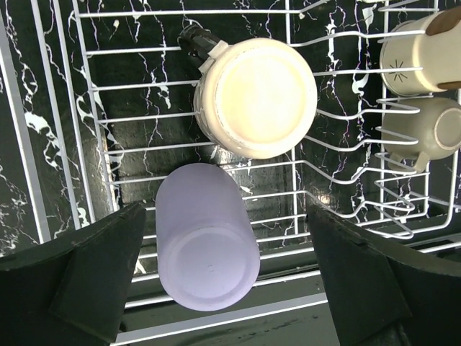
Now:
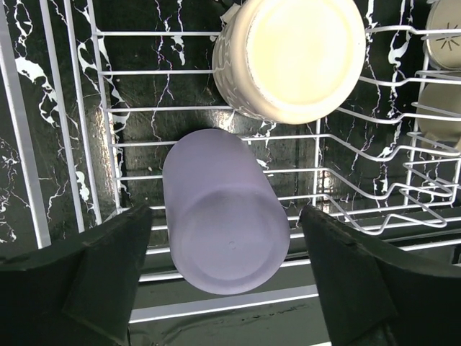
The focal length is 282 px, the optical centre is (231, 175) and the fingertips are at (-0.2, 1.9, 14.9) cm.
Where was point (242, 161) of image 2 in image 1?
[223, 191]
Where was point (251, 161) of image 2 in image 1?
[232, 191]
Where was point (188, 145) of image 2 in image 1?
[176, 178]
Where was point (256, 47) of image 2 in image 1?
[224, 100]
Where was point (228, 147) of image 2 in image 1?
[211, 179]
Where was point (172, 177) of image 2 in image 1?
[162, 208]
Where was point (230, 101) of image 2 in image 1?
[210, 139]
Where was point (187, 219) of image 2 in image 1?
[174, 245]
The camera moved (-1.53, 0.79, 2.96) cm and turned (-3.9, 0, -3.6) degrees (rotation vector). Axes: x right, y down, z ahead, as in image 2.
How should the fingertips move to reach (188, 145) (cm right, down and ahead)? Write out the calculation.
In image 1: (176, 178)
Lens distortion: small
Corrected for the turn = (176, 178) rotated by (3.9, 0, 3.6) degrees = (176, 155)
Parallax in x = 176 - 188 = -12 px
Pixels from centre = 176 - 231 = -55 px
Depth = (focal length * move right - pixels from centre * move ahead) / parallax = (282 * (-1.53) - (-55) * 2.96) / (-12) = (-431.46 - (-162.8)) / (-12) = -268.66 / (-12) = 22.4 cm
Right of the camera = (x - centre x) * depth / focal length = (188 - 231) * 22.4 / 282 = -3.4 cm
Down from the camera = (y - centre y) * depth / focal length = (145 - 175) * 22.4 / 282 = -2.4 cm
From the fingertips = (right, down, depth) - fingertips = (-3.4, -2.4, 22.4) - (-0.2, 1.9, 14.9) = (-3.2, -4.3, 7.5) cm
If I closed now, would that point be between the fingertips? no
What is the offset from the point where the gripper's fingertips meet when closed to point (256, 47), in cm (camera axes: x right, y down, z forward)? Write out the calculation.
In image 1: (224, 100)
Lens distortion: small
Corrected for the turn = (224, 100) rotated by (3.9, 0, 3.6) degrees = (229, 79)
Parallax in y = 79 - 47 = 32 px
Pixels from centre = 79 - 175 = -96 px
Depth = (focal length * move down - pixels from centre * move ahead) / parallax = (282 * 0.79 - (-96) * 2.96) / 32 = (222.78 - (-284.16)) / 32 = 506.94 / 32 = 15.8 cm
Right of the camera = (x - centre x) * depth / focal length = (256 - 231) * 15.8 / 282 = 1.4 cm
Down from the camera = (y - centre y) * depth / focal length = (47 - 175) * 15.8 / 282 = -7.2 cm
From the fingertips = (right, down, depth) - fingertips = (1.4, -7.2, 15.8) - (-0.2, 1.9, 14.9) = (1.6, -9.1, 0.9) cm
If I closed now, would that point be between the fingertips? no
